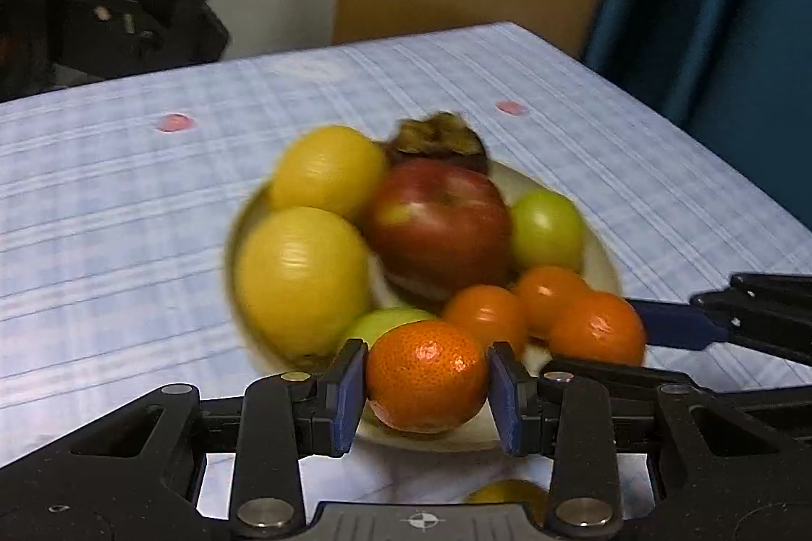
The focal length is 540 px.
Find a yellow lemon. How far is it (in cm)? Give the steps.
Position in the image: (303, 266)
Endpoints: (255, 328), (355, 229)
Span in pixels = sqrt((355 - 255)**2 + (328 - 229)**2) = 141 px
Real span ~ 5.7 cm
Depth = focal length * real span / span in pixels = 540 * 5.7 / 141 = 21.8 cm
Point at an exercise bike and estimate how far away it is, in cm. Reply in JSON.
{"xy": [26, 8], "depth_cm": 80.4}
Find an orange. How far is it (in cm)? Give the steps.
Position in the image: (428, 380)
Endpoints: (426, 321), (426, 432)
Span in pixels = 432 - 321 = 111 px
Real span ~ 3.1 cm
Depth = focal length * real span / span in pixels = 540 * 3.1 / 111 = 15.1 cm
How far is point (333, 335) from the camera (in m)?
0.205
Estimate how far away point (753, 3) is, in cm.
45.2
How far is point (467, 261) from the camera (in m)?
0.225
